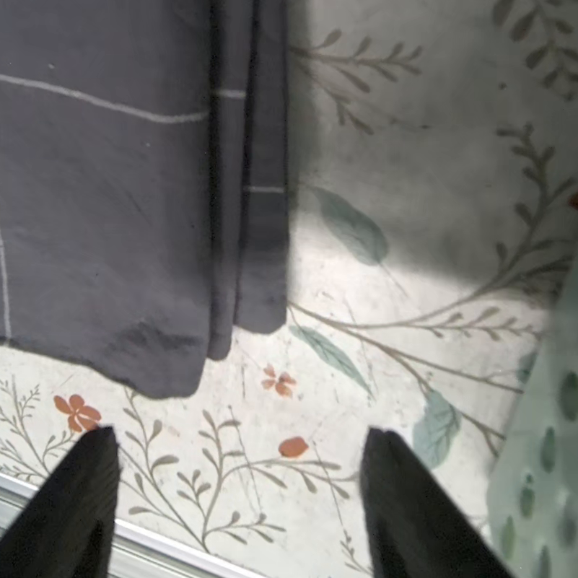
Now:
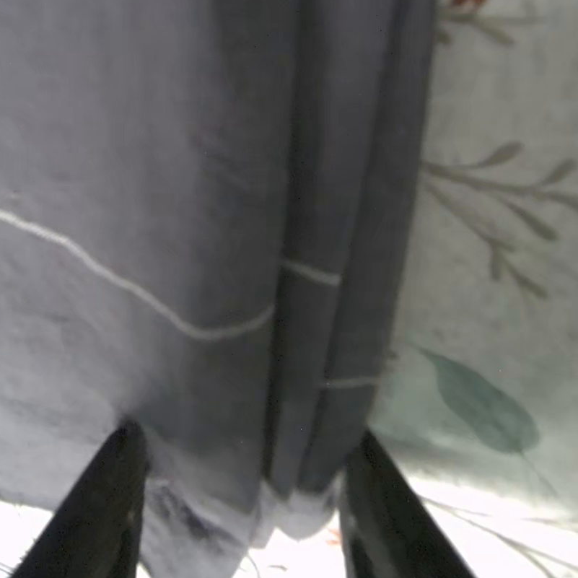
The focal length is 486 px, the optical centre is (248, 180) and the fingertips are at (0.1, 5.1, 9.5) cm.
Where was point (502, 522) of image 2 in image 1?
[379, 332]
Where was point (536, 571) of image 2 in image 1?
[409, 375]
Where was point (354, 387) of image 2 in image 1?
[266, 192]
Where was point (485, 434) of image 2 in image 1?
[356, 251]
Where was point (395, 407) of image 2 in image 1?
[299, 239]
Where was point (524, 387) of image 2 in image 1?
[372, 205]
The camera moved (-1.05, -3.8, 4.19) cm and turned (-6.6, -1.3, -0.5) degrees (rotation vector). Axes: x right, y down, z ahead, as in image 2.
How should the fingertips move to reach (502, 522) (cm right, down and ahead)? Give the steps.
Match in image 1: (379, 332)
Lens distortion: small
With the camera's turn undone = (379, 332) rotated by (6.6, 1.3, 0.5) degrees = (386, 274)
Disparity in y = 274 - 522 = -248 px
Pixels from centre = 274 - 180 = 94 px
Depth = (focal length · move down - pixels from centre · move ahead) / disparity = (486 · (-3.8) - 94 · 4.19) / (-248) = (-1846.8 - 393.86) / (-248) = -2240.66 / (-248) = 9.0 cm
Right of the camera ≈ 4.8 cm
Down from the camera ≈ 6.0 cm
Offset = (right, down, depth) - fingertips = (4.8, 6.0, 9.0) - (0.1, 5.1, 9.5) = (4.7, 0.9, -0.5) cm
Between the fingers? maybe
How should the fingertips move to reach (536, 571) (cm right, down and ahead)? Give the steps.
Match in image 1: (409, 375)
Lens distortion: small
With the camera's turn undone = (409, 375) rotated by (6.6, 1.3, 0.5) degrees = (413, 315)
Disparity in y = 315 - 571 = -256 px
Pixels from centre = 315 - 180 = 135 px
Depth = (focal length · move down - pixels from centre · move ahead) / disparity = (486 · (-3.8) - 135 · 4.19) / (-256) = (-1846.8 - 565.65) / (-256) = -2412.45 / (-256) = 9.4 cm
Right of the camera ≈ 5.6 cm
Down from the camera ≈ 7.1 cm
Offset = (right, down, depth) - fingertips = (5.6, 7.1, 9.4) - (0.1, 5.1, 9.5) = (5.5, 2.0, -0.1) cm
Between the fingers? no
